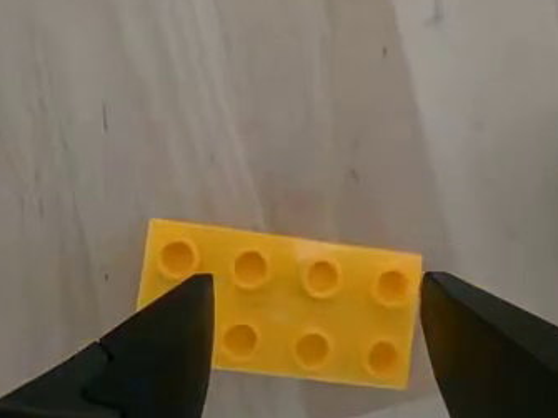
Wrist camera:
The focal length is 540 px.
Along the camera's viewing axis, the spot at (x=332, y=90) is 14.8cm out.
By my estimate, the spot at (x=117, y=382) is 6.2cm from the camera.
Straight-line distance, the spot at (x=347, y=127) to the spot at (x=117, y=382): 10.3cm.
Along the camera's viewing axis, the spot at (x=552, y=27) is 15.6cm out.
The spot at (x=332, y=90) and the spot at (x=552, y=27) sit about 6.8cm from each other.
The distance from the spot at (x=533, y=14) to the spot at (x=262, y=207) is 9.6cm.
